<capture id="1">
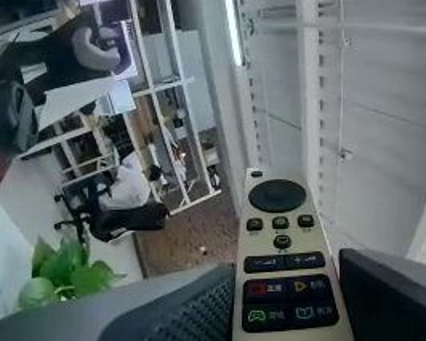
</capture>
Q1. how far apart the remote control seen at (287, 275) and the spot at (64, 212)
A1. 2.98m

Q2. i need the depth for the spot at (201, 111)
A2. 4.87m

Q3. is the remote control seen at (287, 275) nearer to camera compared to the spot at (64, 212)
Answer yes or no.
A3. yes

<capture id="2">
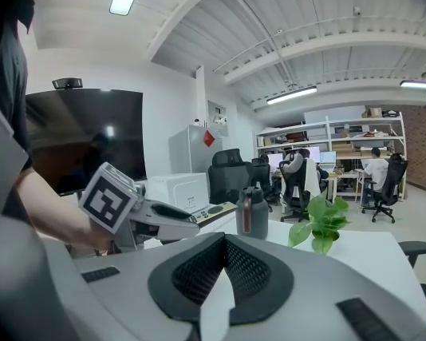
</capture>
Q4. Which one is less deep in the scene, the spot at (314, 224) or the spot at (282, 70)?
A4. the spot at (314, 224)

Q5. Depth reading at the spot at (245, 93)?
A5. 2.80m

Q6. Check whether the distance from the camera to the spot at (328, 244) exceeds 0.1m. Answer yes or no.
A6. yes

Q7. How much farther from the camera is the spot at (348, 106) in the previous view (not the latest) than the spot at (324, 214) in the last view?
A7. 1.81m

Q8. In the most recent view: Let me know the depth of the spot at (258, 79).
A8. 2.18m

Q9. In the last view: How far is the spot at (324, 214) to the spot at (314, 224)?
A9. 0.07m

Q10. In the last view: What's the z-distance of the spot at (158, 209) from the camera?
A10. 0.24m

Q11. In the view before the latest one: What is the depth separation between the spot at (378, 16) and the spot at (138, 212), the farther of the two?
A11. 1.20m

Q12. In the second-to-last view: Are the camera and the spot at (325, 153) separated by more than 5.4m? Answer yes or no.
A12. no

